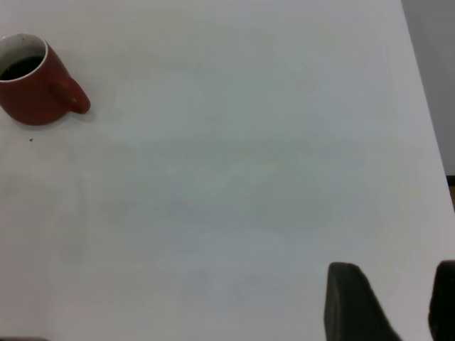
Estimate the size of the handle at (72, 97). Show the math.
True span: about 6.1 cm
Edge pixels: (51, 76), (86, 111)
Span in pixels = sqrt((86 - 51)^2 + (111 - 76)^2) = 49 px
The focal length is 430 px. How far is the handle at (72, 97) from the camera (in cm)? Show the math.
Distance from the camera = focal length * true span / span in pixels = 430 * 6.1 / 49 = 53.5 cm
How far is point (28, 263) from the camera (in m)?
0.49
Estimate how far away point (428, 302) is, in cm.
46.1
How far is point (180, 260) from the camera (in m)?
0.49
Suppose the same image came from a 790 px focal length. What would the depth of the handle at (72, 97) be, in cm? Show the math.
Distance from the camera = focal length * true span / span in pixels = 790 * 6.1 / 49 = 98.3 cm
